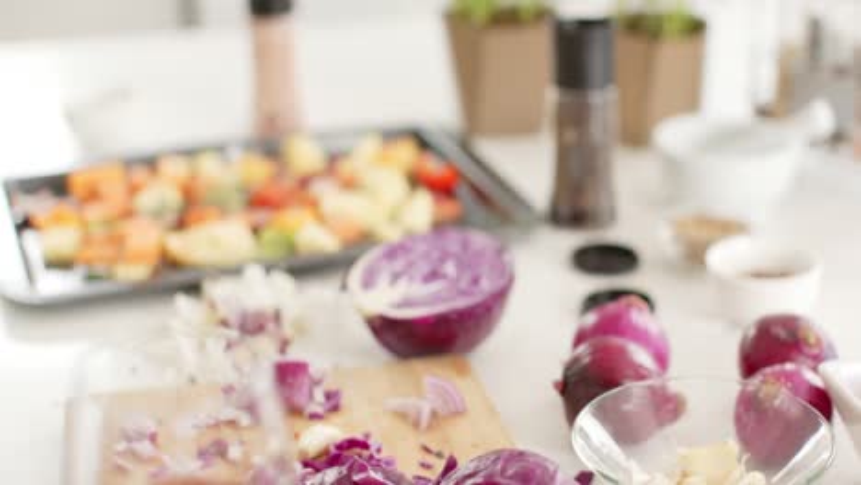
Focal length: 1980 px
**Which object lies further away from the lens, the pepper grinder @ column 584, row 124 or the whole red onion @ column 602, row 372?**
The pepper grinder is further away.

**How wide does the hand have to open to take the pepper grinder @ column 584, row 124?**
Roughly 0.05 m.

**Ignore everything else; how wide is the whole red onion @ column 602, row 372?**
Around 0.07 m, I'd say.

**Compared to 0.3 m, is the halved red cabbage @ column 433, row 291 wider? Write 1 for yes and 0 for no.**
0

**From the image, estimate how long the pepper grinder @ column 584, row 124 really is.**
I make the pepper grinder @ column 584, row 124 about 0.18 m.

